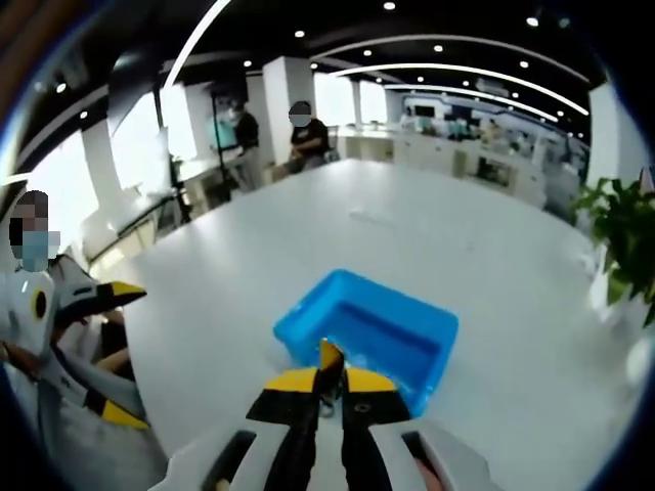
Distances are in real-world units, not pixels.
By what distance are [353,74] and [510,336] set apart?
215.54 inches

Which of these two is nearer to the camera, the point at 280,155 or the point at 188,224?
the point at 188,224

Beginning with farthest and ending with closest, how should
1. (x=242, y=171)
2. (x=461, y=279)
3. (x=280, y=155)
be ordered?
(x=280, y=155)
(x=242, y=171)
(x=461, y=279)

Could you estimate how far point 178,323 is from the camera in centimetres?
28.8

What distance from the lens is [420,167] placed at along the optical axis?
2.15m

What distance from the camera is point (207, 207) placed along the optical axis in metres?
2.18

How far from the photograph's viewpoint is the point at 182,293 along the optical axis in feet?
1.14

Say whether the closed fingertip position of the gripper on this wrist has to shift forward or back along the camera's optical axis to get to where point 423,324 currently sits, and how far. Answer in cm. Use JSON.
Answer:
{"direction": "forward", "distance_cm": 10.9}

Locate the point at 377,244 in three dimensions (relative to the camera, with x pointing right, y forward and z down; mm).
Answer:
(94, 423, -31)

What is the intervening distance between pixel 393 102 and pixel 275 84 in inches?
131.03

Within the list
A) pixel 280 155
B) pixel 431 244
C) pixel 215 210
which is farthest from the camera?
pixel 280 155

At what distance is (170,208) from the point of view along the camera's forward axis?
1.66 metres

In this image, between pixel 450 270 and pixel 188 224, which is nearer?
pixel 450 270

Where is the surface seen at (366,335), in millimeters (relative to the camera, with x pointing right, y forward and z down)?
(47, 260, 94)

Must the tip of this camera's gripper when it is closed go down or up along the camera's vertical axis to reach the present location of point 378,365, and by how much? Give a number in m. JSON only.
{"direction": "down", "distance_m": 0.059}

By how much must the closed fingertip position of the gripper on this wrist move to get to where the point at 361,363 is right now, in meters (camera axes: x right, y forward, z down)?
(0.033, 0.104, 0.057)

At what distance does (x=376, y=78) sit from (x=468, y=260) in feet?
18.84

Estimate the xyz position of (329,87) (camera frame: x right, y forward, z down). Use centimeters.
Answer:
(-1.2, 343.3, -356.6)

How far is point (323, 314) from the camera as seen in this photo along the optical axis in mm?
284

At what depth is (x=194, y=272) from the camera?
398mm

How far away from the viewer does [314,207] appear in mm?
597

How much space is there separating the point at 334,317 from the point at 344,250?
0.16 metres

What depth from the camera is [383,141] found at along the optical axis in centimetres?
269.7

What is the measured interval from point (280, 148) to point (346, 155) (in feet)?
4.10

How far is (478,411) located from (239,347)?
30.7 centimetres

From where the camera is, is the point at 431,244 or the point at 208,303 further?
the point at 431,244

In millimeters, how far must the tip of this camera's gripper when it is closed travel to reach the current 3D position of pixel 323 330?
148
